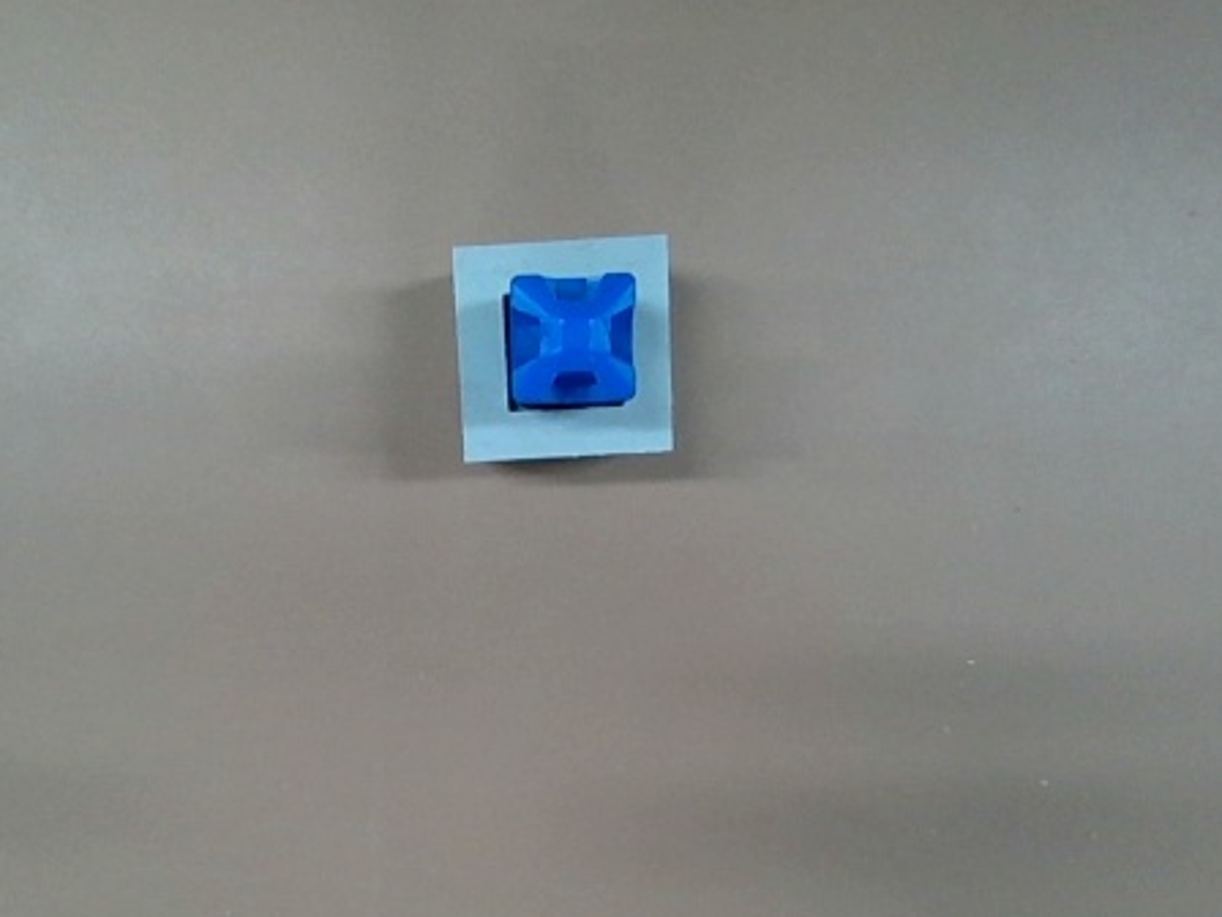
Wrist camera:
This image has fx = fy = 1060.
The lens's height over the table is 54.1 cm.
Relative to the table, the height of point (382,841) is 0.0 cm.
